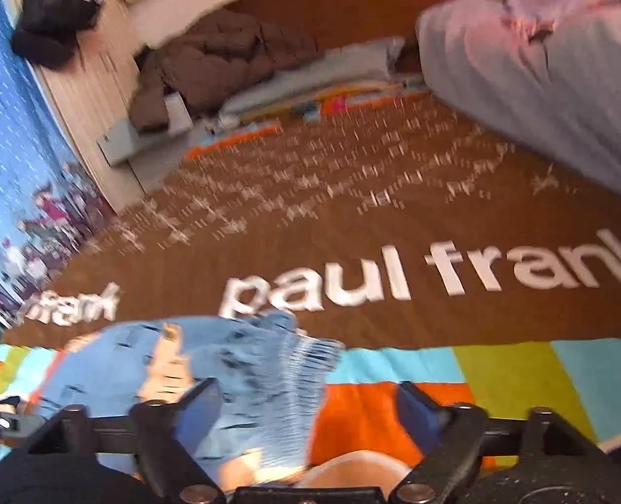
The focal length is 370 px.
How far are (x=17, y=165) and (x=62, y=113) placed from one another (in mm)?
383

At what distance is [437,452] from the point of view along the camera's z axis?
0.063 meters

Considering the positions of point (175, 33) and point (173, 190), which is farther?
point (175, 33)

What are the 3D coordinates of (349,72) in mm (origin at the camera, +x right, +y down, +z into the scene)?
(127, -603, 1129)

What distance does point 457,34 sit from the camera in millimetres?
681

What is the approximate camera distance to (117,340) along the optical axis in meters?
0.271

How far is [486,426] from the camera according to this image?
0.074 m

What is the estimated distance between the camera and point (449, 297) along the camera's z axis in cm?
25.6

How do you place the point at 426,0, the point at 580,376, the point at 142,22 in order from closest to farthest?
the point at 580,376 < the point at 426,0 < the point at 142,22

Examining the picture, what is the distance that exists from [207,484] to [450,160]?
0.487 metres

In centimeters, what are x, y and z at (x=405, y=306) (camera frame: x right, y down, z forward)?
(7.0, 3.9, 26.4)

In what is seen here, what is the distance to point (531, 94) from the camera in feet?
1.270

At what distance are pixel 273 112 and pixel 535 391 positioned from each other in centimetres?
117.8

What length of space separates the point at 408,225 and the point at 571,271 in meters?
0.166

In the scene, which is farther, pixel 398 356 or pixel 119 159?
pixel 119 159

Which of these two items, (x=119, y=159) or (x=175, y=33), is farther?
(x=175, y=33)

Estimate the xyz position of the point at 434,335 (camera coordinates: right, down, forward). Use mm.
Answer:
(83, 54, 232)

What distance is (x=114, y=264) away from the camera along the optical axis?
1.701 ft

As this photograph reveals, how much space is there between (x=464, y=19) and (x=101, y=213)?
1281 millimetres

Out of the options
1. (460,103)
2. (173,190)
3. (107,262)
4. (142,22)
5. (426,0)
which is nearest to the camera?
(107,262)

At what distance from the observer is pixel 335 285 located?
0.311 m

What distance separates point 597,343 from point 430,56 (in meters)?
0.921

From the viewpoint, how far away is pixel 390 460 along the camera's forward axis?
0.167 m
